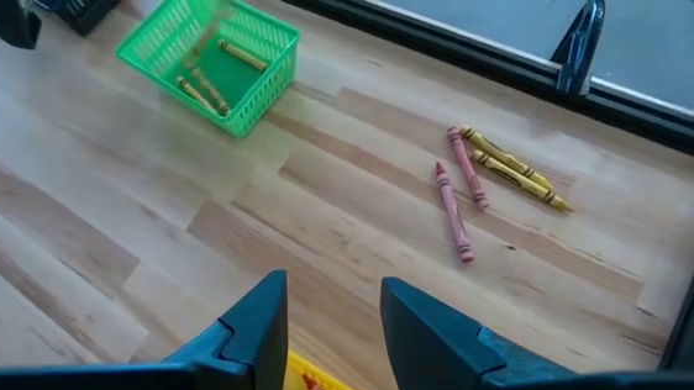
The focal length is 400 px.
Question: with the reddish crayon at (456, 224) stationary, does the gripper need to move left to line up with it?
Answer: no

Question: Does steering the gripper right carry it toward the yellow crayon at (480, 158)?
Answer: yes

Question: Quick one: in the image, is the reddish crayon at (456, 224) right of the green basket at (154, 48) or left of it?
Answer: right

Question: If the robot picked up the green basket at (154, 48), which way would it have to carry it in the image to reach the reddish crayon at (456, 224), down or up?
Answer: down

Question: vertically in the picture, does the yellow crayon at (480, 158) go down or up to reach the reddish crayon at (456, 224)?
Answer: down

